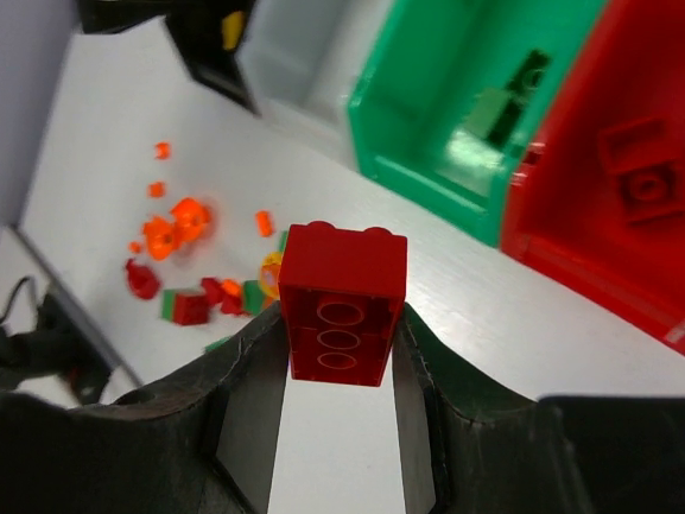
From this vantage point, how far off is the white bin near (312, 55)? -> about 16.0in
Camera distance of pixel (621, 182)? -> about 9.9in
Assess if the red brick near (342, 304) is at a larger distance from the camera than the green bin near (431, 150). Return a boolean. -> false
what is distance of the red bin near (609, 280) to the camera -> about 9.7in
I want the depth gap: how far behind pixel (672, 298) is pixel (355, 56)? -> about 6.4in
